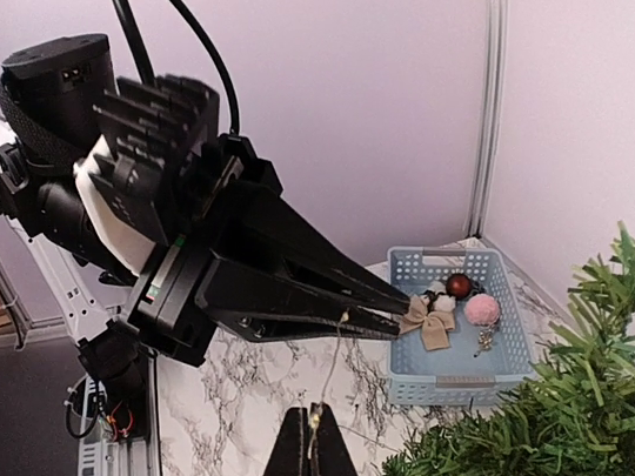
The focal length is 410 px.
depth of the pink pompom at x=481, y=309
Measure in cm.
63.3cm
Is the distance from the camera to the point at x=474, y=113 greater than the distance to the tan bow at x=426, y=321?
Yep
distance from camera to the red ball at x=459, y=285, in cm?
69.4cm
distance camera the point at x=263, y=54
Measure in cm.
59.4cm
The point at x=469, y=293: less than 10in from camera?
Nope
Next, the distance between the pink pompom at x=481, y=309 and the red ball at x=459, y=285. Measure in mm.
73mm
